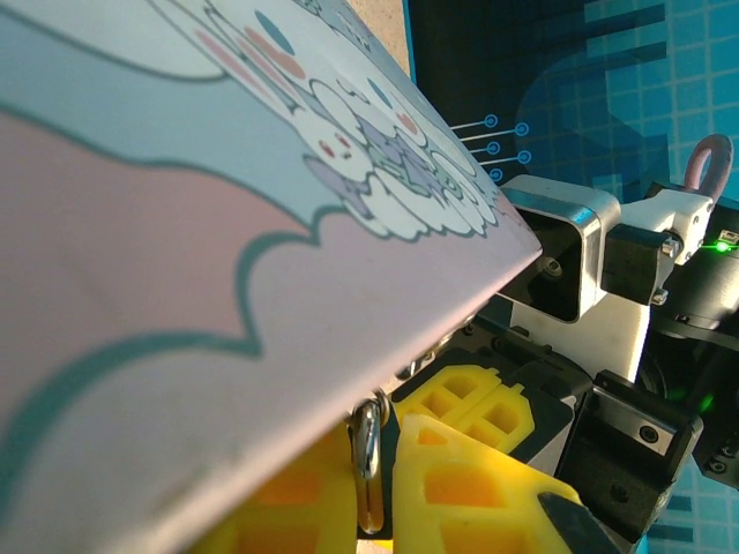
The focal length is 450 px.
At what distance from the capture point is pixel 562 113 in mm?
580

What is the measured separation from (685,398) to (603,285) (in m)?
0.120

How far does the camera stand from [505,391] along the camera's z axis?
15.6 cm

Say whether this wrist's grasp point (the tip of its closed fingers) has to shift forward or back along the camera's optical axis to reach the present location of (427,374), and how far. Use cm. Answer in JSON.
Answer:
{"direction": "forward", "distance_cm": 7.5}

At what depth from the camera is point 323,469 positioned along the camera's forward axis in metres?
0.071

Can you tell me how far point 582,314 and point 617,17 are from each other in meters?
0.563

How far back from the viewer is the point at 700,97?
0.525 metres

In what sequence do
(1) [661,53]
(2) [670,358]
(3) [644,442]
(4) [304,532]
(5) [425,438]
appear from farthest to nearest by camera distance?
(1) [661,53] → (2) [670,358] → (3) [644,442] → (5) [425,438] → (4) [304,532]

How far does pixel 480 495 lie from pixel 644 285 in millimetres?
103

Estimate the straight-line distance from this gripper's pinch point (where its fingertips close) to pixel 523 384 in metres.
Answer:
0.084

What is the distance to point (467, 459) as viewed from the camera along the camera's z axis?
0.235ft

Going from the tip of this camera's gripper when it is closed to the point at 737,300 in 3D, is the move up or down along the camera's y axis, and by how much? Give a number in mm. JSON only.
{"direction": "up", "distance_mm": 24}

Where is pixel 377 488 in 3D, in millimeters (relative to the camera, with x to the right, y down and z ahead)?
(1, 33, 70)

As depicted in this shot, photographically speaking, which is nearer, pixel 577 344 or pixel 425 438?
pixel 425 438

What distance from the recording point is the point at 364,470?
68mm

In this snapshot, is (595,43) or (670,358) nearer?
(670,358)

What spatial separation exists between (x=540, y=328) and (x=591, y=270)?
0.041m

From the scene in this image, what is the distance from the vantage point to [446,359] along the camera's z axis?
17.3 cm

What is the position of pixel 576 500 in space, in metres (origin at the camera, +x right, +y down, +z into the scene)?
(0.029, 0.031, 0.061)

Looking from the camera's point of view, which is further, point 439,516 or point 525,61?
point 525,61

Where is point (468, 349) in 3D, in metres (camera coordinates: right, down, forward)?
(0.042, 0.031, 0.190)

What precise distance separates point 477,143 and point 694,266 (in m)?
0.467

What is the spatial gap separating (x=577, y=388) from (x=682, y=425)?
0.034 m

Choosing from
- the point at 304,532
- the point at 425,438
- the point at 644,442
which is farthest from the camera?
the point at 644,442

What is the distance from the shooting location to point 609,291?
5.87 inches

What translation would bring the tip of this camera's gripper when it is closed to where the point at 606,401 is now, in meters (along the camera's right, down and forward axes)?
(0.084, 0.011, 0.067)

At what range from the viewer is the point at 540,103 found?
0.588m
